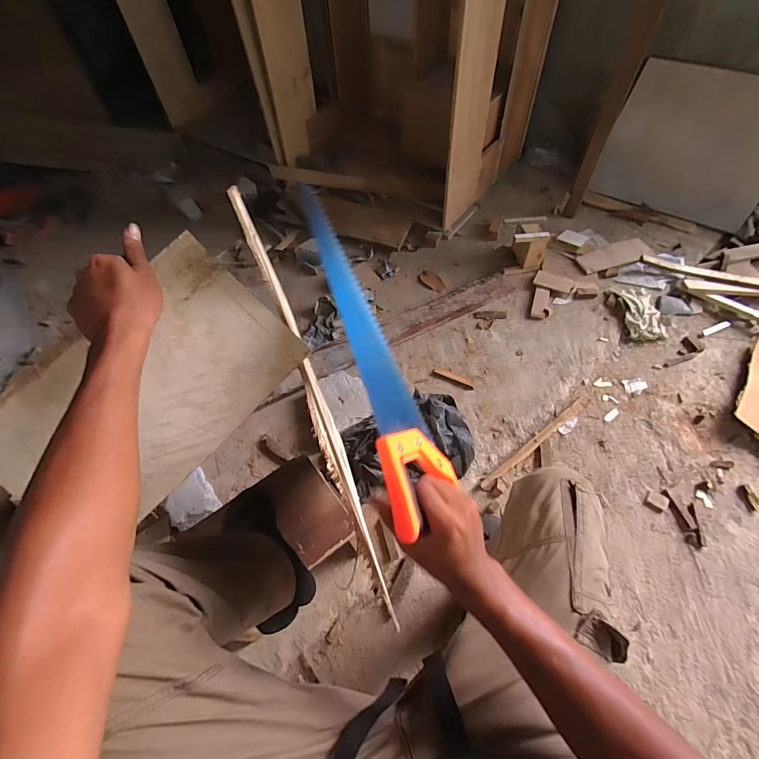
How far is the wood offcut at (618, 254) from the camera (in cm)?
144.8
